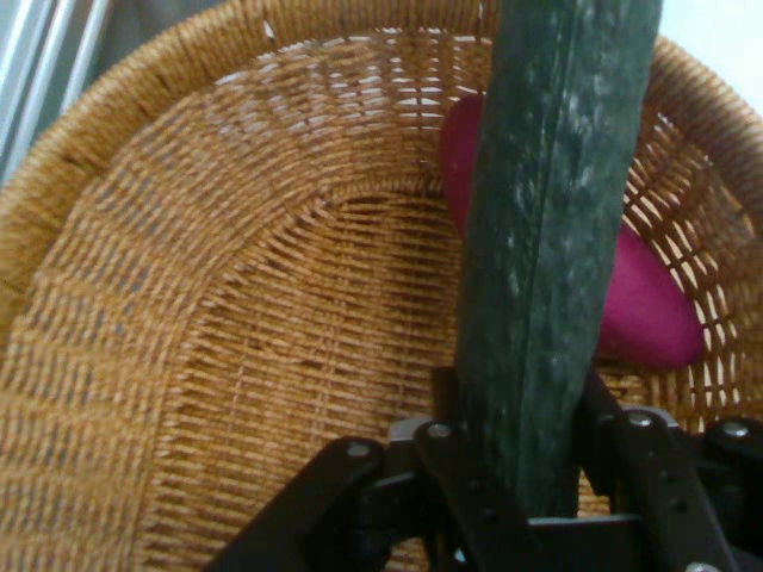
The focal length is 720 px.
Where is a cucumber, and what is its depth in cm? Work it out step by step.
Pixel: (570, 58)
Endpoints: (466, 236), (612, 261)
Size in the image = √((612 − 466)² + (261 − 236)²) = 148 px
Real size ≈ 3.0 cm
Distance from the camera = focal length × real size / size in the image = 720 × 3.0 / 148 = 14.6 cm
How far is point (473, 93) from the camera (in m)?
0.258
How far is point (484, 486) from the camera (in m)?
0.113
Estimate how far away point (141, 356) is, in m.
0.274
